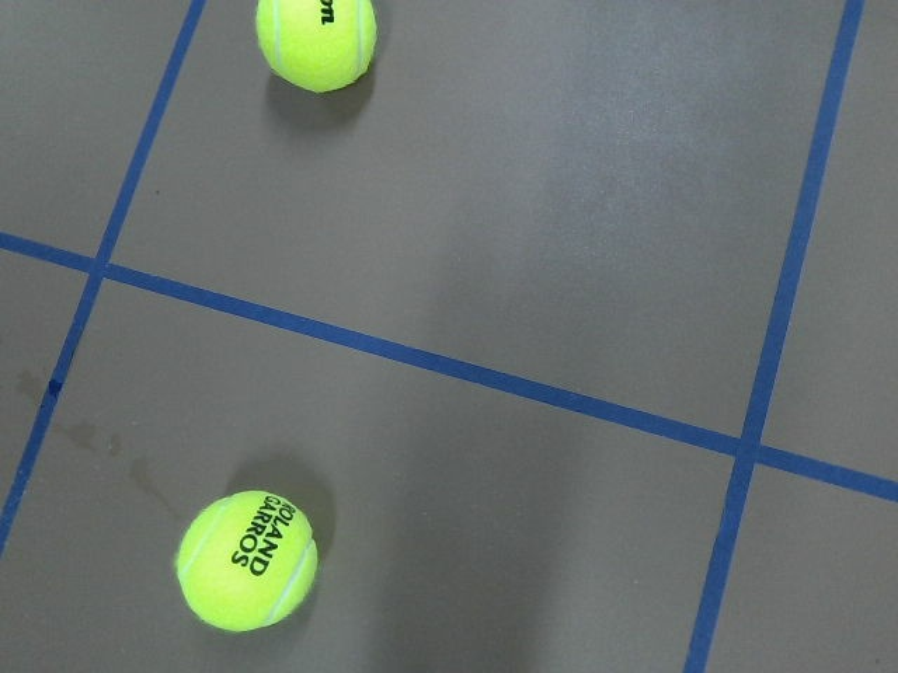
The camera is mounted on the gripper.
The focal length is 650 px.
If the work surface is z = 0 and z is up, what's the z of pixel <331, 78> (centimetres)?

Its height is 3.3 centimetres.

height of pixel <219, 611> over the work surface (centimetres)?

It's 6.2 centimetres up.

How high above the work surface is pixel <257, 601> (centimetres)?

It's 6.0 centimetres up.

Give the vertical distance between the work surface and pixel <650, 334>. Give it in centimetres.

Its height is 0.0 centimetres.

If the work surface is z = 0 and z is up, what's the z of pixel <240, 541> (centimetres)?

It's 6.3 centimetres up.

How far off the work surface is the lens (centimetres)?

It's 36.9 centimetres up.

